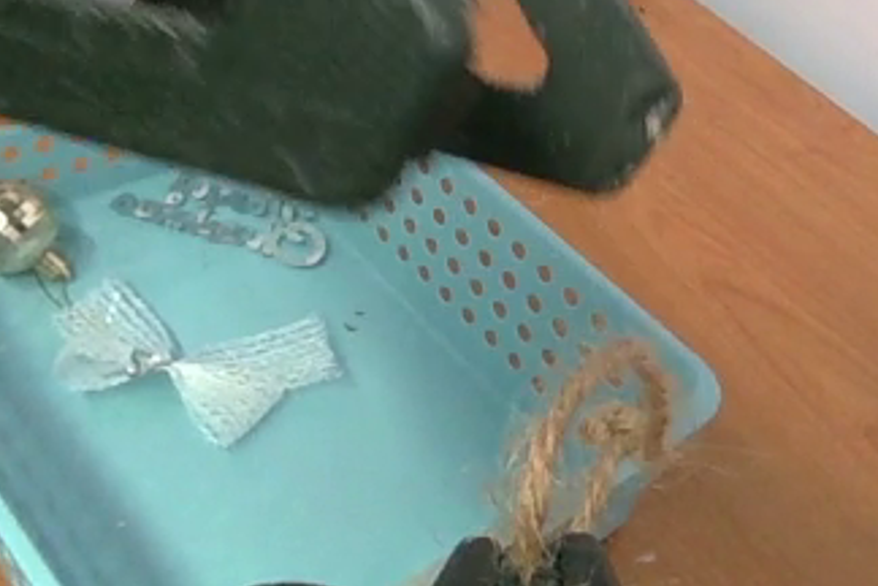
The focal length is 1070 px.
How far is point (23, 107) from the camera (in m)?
0.07
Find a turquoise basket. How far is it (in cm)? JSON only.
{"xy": [126, 527], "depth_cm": 36.0}
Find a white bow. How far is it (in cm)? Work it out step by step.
Position in the image: (120, 343)
Opposite edges: (64, 343), (295, 387)
Size in the image = √((295 - 64)² + (387 - 343)²) = 235 px
Physical size ≈ 9.0 cm
Depth = focal length · physical size / size in the image = 1070 · 9.0 / 235 = 41.0 cm
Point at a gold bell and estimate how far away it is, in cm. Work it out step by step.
Position in the image: (6, 223)
Opposite edges: (13, 183), (13, 275)
Size in the image = 275 - 183 = 92 px
Physical size ≈ 3.8 cm
Depth = focal length · physical size / size in the image = 1070 · 3.8 / 92 = 44.2 cm
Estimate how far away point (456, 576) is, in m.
0.08
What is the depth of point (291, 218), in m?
0.49
